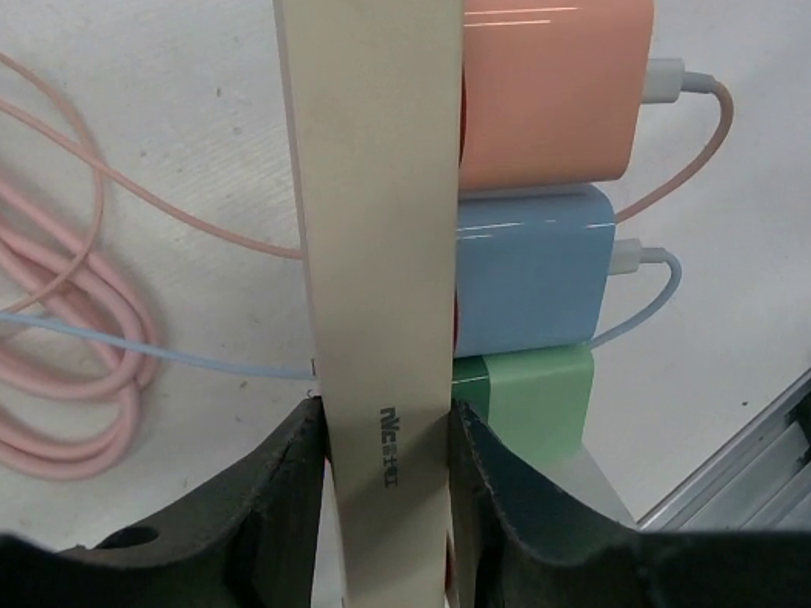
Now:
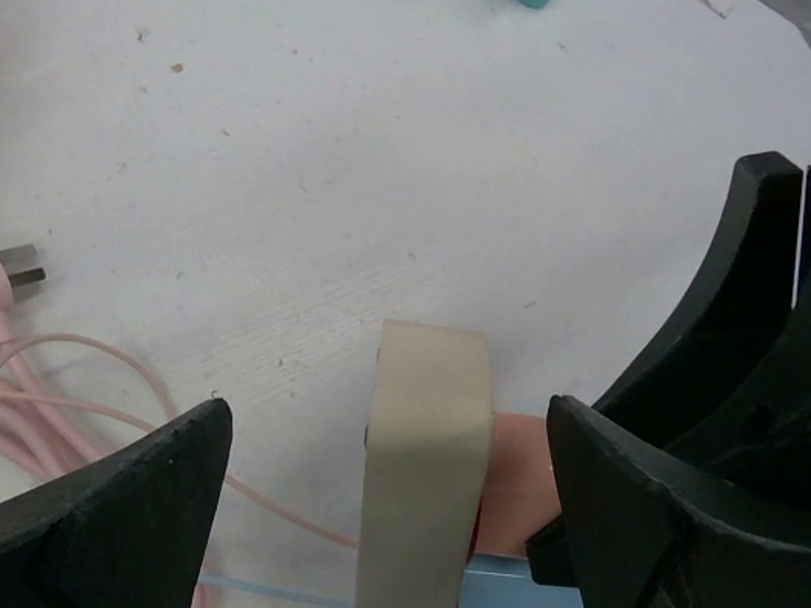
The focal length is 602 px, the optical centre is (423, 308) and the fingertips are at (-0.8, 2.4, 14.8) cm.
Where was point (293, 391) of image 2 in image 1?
[236, 126]
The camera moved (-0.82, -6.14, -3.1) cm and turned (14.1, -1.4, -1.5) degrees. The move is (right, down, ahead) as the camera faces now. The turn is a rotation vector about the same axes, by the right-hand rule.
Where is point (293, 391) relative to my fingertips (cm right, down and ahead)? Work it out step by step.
In image 1: (236, 126)
Lens distortion: small
Without the rotation = (236, 126) rotated by (-14.1, 1.4, 1.5) degrees = (262, 276)
Shift in y = 276 - 391 = -115 px
Pixels from centre = 276 - 308 = -32 px
Depth = (focal length * move down - pixels from centre * move ahead) / shift = (602 * (-6.14) - (-32) * (-3.1)) / (-115) = (-3696.28 - 99.2) / (-115) = -3795.48 / (-115) = 33.0 cm
Right of the camera = (x - centre x) * depth / focal length = (293 - 423) * 33.0 / 602 = -7.1 cm
Down from the camera = (y - centre y) * depth / focal length = (391 - 308) * 33.0 / 602 = 4.5 cm
Offset = (right, down, depth) - fingertips = (-7.1, 4.5, 33.0) - (-0.8, 2.4, 14.8) = (-6.3, 2.1, 18.2) cm
Would closing now pinch that exact spot? no
